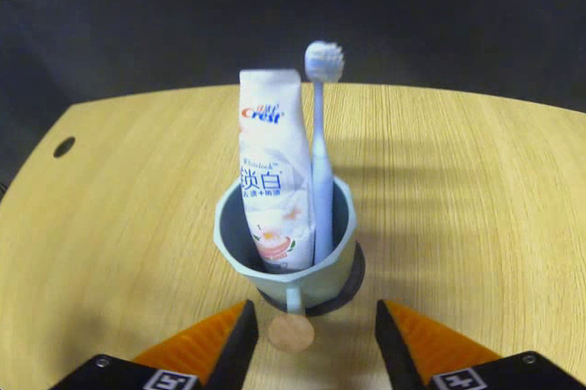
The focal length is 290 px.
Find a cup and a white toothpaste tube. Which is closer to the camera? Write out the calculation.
Cup: at (327, 282), depth ≈ 16.0 cm
White toothpaste tube: at (274, 143), depth ≈ 13.3 cm
Compare the depths: 13.3 < 16.0
Closer to the camera: white toothpaste tube
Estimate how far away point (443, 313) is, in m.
0.196
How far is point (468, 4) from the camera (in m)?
0.220
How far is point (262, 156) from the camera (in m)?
0.134
